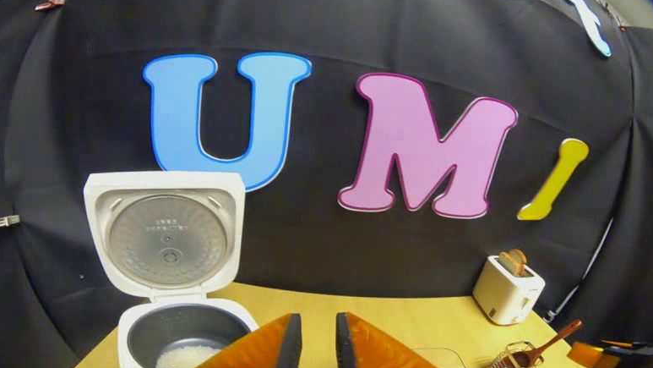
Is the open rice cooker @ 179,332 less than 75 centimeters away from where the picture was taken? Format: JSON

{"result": true}

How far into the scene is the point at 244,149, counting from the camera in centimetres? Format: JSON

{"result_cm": 50.2}

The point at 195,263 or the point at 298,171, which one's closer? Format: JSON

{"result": "point at 195,263"}

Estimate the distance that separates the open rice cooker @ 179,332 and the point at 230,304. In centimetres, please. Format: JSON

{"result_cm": 12.4}

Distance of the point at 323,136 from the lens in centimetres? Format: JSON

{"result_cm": 50.0}

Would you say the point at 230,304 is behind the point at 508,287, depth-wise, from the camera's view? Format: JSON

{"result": false}

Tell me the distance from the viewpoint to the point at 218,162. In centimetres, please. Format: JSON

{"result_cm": 50.6}

